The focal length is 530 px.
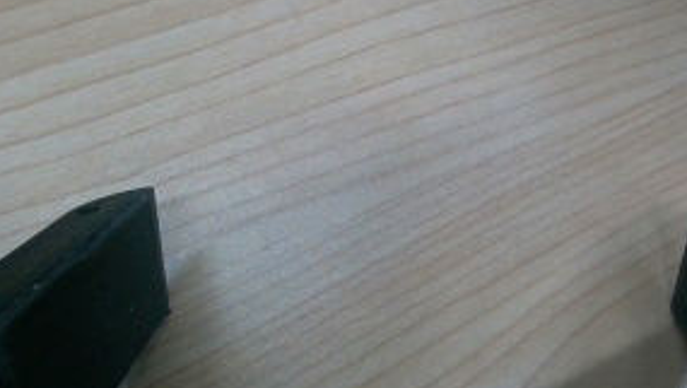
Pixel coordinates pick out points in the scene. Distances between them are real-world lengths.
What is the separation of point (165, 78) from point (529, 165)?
0.268 feet

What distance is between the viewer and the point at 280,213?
0.105m

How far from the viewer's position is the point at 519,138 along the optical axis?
0.358 ft

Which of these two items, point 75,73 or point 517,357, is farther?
point 75,73

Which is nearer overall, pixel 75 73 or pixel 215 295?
pixel 215 295

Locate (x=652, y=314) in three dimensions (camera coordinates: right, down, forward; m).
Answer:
(0.057, 0.022, 0.093)

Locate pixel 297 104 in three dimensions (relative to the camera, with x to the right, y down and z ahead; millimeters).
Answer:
(-10, -19, 115)

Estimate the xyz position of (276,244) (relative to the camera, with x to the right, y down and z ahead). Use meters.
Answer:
(-0.013, 0.010, 0.102)

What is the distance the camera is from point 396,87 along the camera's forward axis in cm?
11.6

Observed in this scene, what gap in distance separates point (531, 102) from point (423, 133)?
0.084 feet

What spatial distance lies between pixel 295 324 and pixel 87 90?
0.071m

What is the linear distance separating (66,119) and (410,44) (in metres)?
0.078

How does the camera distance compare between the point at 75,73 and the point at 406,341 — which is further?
the point at 75,73

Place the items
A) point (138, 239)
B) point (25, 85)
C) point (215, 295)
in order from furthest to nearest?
1. point (25, 85)
2. point (215, 295)
3. point (138, 239)

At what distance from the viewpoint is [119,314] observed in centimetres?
7.3

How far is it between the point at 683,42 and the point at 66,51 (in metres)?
0.144

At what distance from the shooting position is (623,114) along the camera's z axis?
0.111m

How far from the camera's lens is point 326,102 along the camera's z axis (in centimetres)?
11.5

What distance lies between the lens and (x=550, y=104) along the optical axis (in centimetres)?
11.2

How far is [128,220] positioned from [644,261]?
0.091 m

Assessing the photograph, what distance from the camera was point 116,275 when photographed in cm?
7.2

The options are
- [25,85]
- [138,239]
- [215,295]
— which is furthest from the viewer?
[25,85]

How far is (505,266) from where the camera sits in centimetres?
9.8
